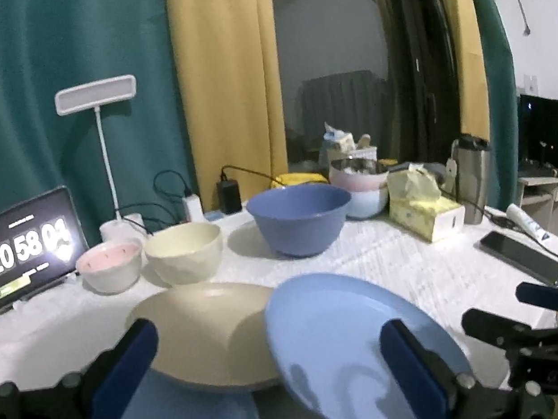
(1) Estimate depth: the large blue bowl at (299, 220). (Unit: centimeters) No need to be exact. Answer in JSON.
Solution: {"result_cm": 36}
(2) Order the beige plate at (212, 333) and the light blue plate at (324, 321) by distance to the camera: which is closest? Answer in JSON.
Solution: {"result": "light blue plate"}
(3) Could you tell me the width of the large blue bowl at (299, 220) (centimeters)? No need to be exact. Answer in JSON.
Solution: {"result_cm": 13}
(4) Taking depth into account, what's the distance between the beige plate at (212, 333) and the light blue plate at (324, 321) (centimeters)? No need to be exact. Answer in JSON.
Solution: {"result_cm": 12}
